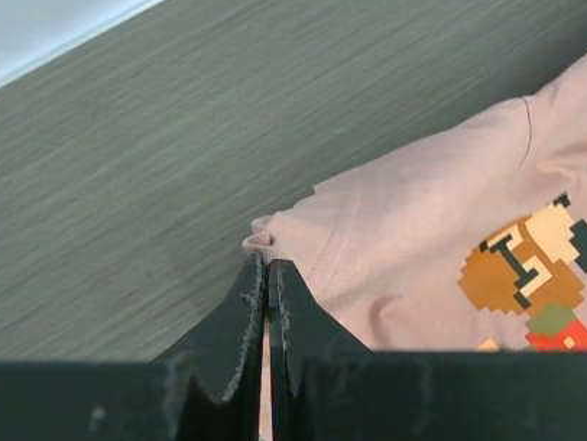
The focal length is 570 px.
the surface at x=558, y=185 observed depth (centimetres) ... 45.0
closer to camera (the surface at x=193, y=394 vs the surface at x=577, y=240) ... surface at x=193, y=394
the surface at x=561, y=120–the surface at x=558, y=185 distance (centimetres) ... 5.7
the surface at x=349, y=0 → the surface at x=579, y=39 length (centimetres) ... 19.9
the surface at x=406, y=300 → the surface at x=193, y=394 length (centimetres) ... 39.8
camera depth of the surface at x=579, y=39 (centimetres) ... 47.9
